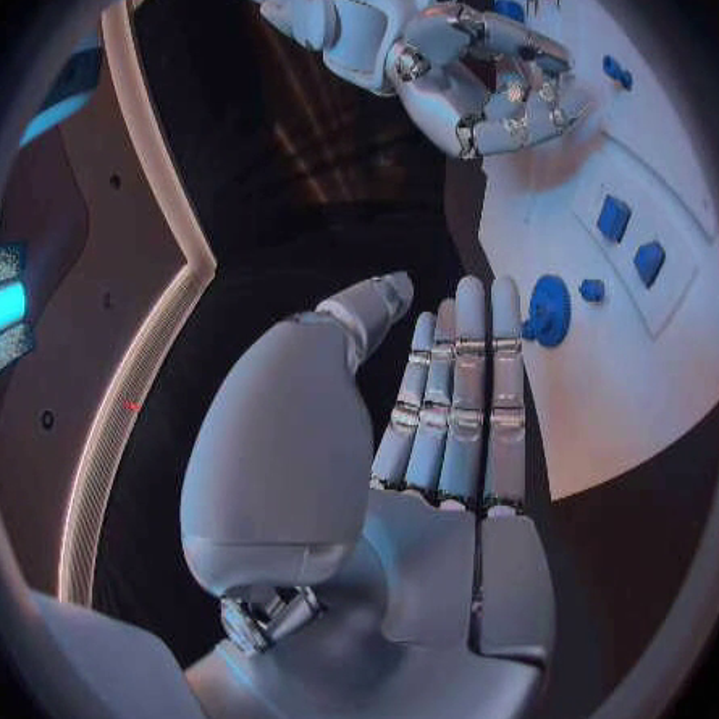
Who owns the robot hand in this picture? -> I can't tell from the photo who owns the robot hand.
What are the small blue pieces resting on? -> They are on a white board with a curved edge.
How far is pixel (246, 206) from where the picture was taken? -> 1085 millimeters
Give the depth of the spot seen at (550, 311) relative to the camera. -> 173 millimeters
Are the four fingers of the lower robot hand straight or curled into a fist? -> Straight
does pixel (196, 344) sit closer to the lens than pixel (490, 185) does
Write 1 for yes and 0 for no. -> 0
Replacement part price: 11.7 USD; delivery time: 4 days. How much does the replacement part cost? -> 11.7 USD
